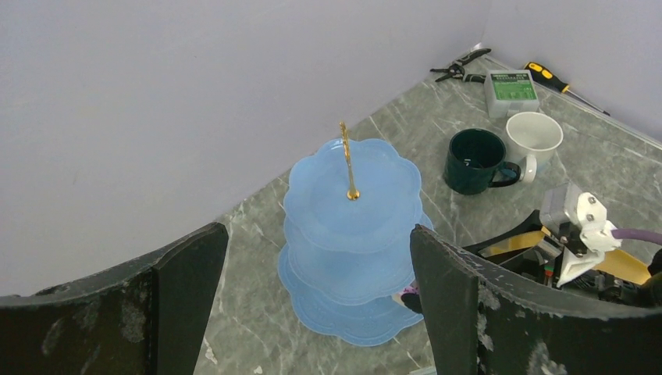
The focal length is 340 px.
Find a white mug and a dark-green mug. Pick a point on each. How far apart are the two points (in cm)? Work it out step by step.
White mug: pixel (534, 132), depth ~ 58.8 cm
Dark-green mug: pixel (476, 148), depth ~ 59.8 cm
Gap in the image plane ~ 10.2 cm
Depth gap = 59.8 - 58.8 = 1.0 cm
Total distance = sqrt(gap in the image plane**2 + depth gap**2) = sqrt(10.2**2 + 1.0**2) = 10.2 cm
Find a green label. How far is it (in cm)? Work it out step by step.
Location: (514, 87)
Edge pixels: (494, 87), (533, 86)
Size in pixels = sqrt((533 - 494)**2 + (87 - 86)**2) = 39 px
Physical size ~ 7.6 cm
Depth = focal length * physical size / size in pixels = 340 * 7.6 / 39 = 66.3 cm
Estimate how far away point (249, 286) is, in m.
0.556
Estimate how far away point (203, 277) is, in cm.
12.2
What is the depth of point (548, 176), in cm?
60.7
